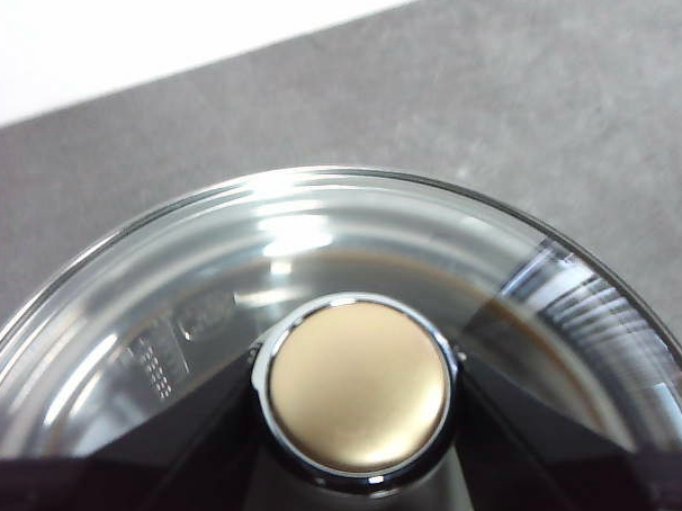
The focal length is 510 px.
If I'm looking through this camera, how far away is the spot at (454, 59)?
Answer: ~58cm
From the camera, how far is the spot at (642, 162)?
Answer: ~48cm
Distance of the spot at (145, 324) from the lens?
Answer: ~16cm
